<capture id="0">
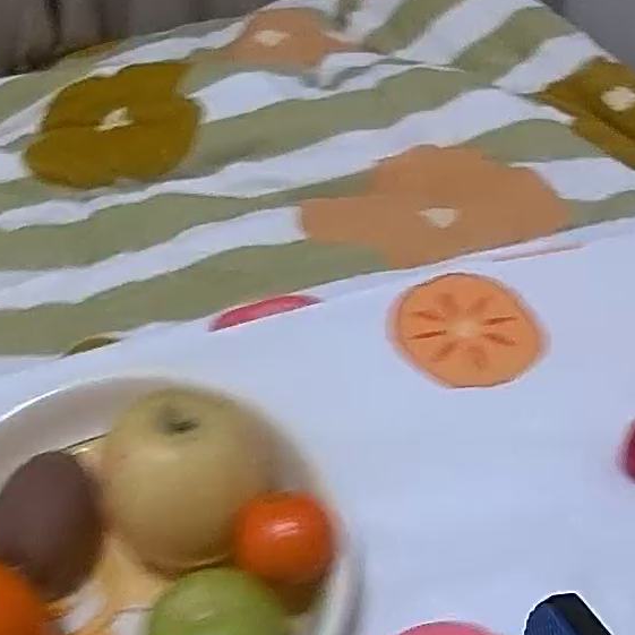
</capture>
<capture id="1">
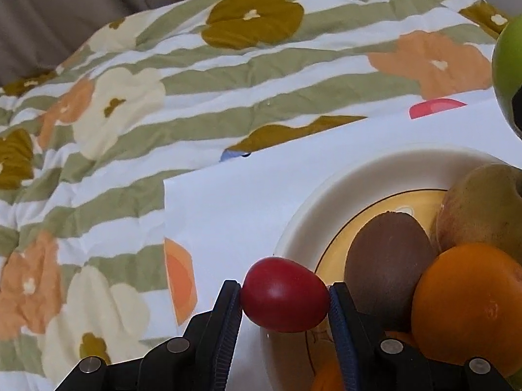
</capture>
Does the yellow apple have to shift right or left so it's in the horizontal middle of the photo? left
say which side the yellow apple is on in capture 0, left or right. left
